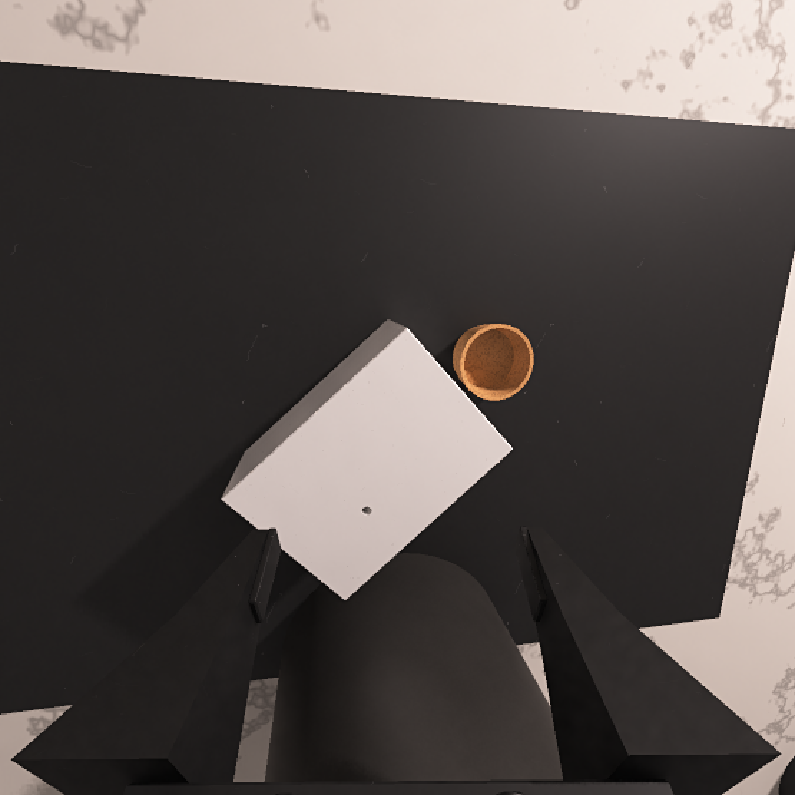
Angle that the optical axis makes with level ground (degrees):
73
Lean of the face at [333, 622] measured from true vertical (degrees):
1
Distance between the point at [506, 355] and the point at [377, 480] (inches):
4.0
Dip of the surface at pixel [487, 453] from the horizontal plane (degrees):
0
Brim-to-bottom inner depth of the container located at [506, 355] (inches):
0.6
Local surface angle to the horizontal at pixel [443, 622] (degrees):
89
